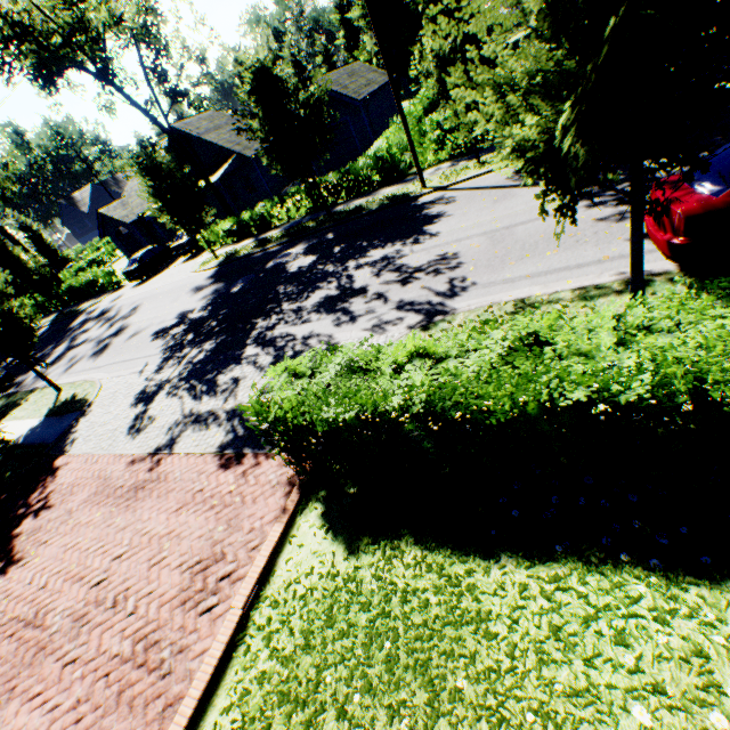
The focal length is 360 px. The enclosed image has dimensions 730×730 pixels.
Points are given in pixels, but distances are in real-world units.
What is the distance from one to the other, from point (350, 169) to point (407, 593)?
1905 centimetres

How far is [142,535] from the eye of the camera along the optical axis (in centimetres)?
634

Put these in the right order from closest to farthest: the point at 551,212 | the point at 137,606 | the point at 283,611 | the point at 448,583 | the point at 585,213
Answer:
1. the point at 448,583
2. the point at 283,611
3. the point at 137,606
4. the point at 585,213
5. the point at 551,212

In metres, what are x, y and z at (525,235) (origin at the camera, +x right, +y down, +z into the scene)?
(3.99, -3.22, 9.09)

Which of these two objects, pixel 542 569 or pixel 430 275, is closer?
pixel 542 569

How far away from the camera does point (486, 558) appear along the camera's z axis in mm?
3893

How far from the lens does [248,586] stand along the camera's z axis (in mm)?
4656

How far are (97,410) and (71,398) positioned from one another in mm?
2891

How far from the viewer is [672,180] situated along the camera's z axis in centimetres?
604

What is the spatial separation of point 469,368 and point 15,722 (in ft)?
22.4

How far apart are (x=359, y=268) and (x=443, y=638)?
1015 centimetres

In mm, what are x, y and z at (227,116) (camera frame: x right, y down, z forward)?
(-12391, -22366, 32906)

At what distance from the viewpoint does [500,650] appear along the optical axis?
322 centimetres

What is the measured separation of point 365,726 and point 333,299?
9276mm

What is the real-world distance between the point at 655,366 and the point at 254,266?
55.5 ft

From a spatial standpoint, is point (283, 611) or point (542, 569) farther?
point (283, 611)

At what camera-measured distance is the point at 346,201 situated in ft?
63.2

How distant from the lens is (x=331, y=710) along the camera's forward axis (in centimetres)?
332

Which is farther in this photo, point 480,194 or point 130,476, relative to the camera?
point 480,194

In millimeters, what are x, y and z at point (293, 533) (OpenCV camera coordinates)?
(-1025, 2418, 5246)

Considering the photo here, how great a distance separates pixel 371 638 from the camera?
12.0ft

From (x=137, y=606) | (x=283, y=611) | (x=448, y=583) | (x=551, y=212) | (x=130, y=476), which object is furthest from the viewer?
(x=551, y=212)

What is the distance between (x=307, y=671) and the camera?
370cm
